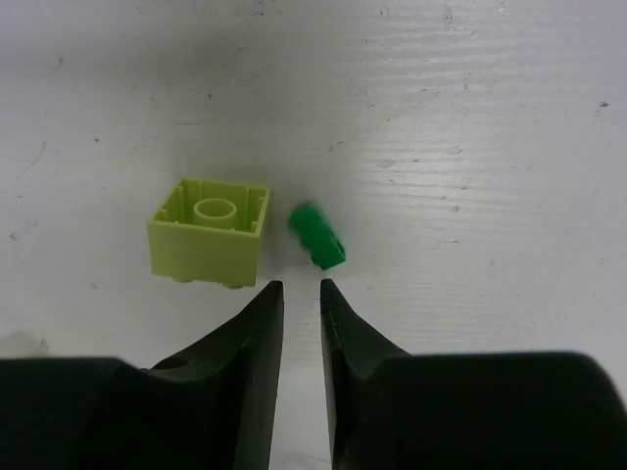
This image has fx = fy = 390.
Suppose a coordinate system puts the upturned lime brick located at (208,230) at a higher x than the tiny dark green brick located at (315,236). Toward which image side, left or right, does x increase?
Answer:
Left.
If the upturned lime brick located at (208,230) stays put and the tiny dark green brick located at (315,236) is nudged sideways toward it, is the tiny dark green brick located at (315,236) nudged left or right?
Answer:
Left.
